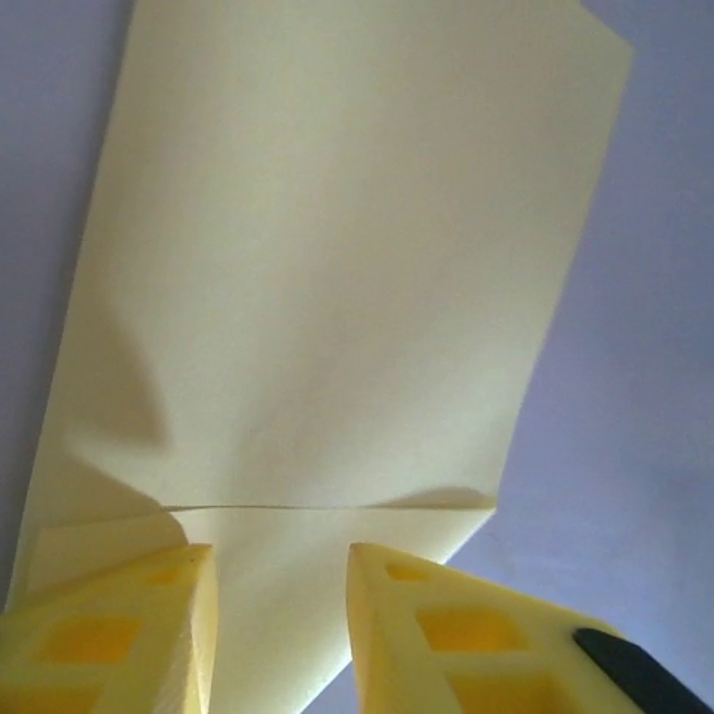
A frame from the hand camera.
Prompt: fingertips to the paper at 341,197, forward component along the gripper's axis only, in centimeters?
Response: About 3 cm.

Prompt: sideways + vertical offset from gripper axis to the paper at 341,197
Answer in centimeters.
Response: Right 1 cm, up 5 cm.

